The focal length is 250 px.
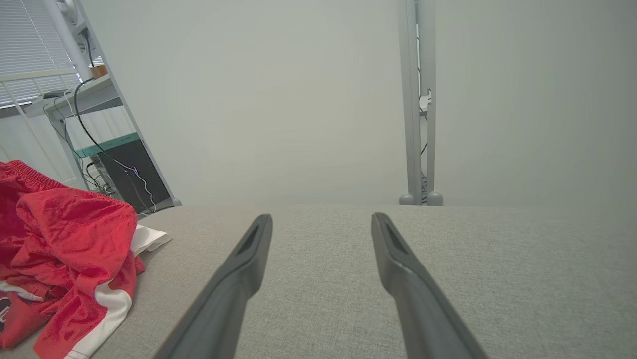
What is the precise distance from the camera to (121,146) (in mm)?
1226

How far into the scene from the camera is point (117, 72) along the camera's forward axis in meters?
0.819

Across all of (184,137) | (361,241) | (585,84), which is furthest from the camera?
(184,137)

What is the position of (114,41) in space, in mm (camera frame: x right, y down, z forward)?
(-661, -446, 766)

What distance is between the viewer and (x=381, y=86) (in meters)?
0.577

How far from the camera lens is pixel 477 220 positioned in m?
0.327

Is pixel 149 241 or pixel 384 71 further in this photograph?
pixel 384 71

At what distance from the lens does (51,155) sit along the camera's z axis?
5.422 feet

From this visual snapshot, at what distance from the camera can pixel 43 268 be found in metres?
0.302

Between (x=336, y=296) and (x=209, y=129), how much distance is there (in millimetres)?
729

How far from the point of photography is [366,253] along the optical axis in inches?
11.64

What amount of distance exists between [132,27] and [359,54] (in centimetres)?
69.7

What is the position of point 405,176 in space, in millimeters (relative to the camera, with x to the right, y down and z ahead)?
(235, -7, 655)

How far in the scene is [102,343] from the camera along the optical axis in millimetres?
248

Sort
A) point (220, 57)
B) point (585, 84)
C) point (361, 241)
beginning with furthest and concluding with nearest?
point (220, 57) > point (585, 84) > point (361, 241)

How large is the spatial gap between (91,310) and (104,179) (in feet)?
4.656

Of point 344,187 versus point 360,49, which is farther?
point 344,187

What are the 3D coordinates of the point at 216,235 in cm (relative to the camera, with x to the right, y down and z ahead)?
(-17.2, 9.5, 41.6)

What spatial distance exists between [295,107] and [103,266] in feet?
1.729

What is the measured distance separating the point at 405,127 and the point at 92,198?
0.630 meters

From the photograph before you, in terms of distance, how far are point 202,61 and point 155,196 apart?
955mm

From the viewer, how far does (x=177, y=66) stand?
0.731 meters

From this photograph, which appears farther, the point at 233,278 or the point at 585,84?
the point at 585,84
